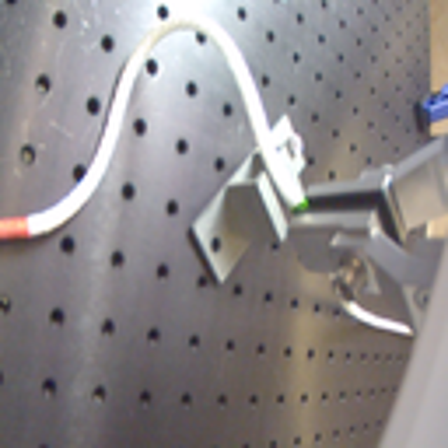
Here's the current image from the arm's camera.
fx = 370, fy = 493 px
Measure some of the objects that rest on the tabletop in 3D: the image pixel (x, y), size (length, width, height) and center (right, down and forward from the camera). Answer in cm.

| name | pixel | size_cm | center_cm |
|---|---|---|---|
| gray plastic bracket | [246, 211] | [6.2, 3.7, 2.9] | [1.7, -0.4, 20.0] |

